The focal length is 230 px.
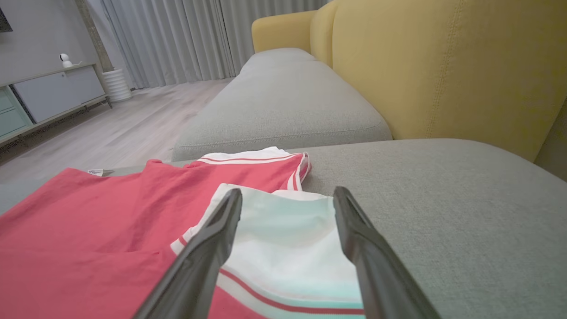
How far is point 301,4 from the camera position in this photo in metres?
3.120

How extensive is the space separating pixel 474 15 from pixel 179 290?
0.547m

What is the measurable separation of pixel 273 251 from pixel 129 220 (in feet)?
0.557

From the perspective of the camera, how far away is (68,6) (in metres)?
2.531

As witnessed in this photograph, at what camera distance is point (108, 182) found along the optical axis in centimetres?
33.8

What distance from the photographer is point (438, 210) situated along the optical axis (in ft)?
0.713

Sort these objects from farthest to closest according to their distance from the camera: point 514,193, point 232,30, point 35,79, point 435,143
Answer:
point 232,30 > point 35,79 > point 435,143 > point 514,193

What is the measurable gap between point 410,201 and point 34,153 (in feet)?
8.083

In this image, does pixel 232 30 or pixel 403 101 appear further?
pixel 232 30

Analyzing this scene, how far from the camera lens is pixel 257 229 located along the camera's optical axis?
0.597 feet

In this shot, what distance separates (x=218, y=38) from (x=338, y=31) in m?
2.576

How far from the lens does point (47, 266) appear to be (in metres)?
0.180

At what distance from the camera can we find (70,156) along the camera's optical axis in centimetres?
151.2

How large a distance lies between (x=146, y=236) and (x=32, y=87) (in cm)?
252.3

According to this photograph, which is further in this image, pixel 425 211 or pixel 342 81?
pixel 342 81

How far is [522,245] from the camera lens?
175 millimetres

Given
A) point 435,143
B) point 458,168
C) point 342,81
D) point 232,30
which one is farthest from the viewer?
point 232,30

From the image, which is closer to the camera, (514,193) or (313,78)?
(514,193)

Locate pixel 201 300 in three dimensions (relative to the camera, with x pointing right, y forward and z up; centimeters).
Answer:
(-2.3, 6.2, -4.0)

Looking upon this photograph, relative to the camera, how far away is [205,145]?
1.829 feet

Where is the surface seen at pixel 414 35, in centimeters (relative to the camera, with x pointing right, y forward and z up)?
(27.5, 48.9, 26.0)

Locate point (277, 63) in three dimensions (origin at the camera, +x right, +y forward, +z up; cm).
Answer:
(-3.4, 136.4, 55.1)

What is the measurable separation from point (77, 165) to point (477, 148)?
6.076 ft
